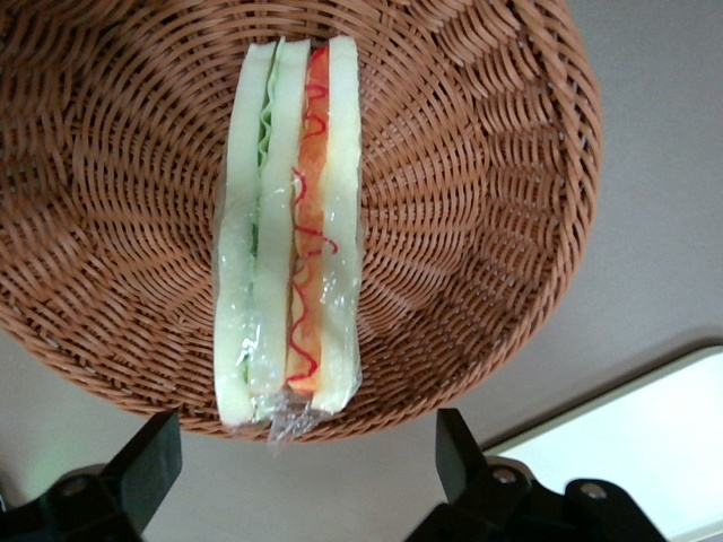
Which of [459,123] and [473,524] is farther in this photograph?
[459,123]

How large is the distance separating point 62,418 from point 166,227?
0.674 feet

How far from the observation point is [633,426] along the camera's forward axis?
0.403m

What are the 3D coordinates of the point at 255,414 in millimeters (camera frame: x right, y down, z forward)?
(-39, 49, 155)

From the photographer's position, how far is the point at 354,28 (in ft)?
0.617

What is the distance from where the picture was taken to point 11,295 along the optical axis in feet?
0.685

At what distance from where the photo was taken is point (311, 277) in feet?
0.520

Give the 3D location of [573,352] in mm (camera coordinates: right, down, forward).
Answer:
(165, 60, 345)

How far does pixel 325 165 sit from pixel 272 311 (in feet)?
0.189

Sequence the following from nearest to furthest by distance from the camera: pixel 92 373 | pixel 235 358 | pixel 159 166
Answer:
pixel 235 358, pixel 159 166, pixel 92 373

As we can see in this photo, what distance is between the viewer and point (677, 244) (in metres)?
0.291

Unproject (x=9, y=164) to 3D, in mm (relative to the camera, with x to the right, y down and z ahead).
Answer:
(-155, -49, 190)

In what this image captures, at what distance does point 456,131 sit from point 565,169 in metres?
0.055

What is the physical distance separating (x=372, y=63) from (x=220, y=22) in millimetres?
66

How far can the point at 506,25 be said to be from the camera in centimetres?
16.6

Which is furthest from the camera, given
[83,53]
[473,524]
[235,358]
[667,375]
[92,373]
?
[667,375]

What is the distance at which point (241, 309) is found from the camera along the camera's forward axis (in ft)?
0.514

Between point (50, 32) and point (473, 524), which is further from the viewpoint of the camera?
point (50, 32)

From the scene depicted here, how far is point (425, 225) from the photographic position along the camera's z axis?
242 millimetres

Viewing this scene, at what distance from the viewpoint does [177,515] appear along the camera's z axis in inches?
16.70

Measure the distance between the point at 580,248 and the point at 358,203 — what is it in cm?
11.6

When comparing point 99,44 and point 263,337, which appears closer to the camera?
point 263,337

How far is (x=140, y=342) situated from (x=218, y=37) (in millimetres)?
174
